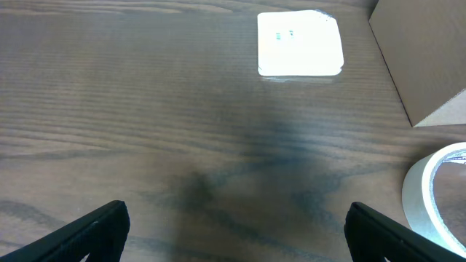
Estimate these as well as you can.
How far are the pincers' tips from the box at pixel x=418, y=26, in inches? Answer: 8.1 inches
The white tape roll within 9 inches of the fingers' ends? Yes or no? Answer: yes
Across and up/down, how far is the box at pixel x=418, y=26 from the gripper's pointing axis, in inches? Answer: 5.7 inches right, then 2.6 inches up
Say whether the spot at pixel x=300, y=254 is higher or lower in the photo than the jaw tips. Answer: lower
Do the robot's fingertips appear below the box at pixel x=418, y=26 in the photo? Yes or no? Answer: yes
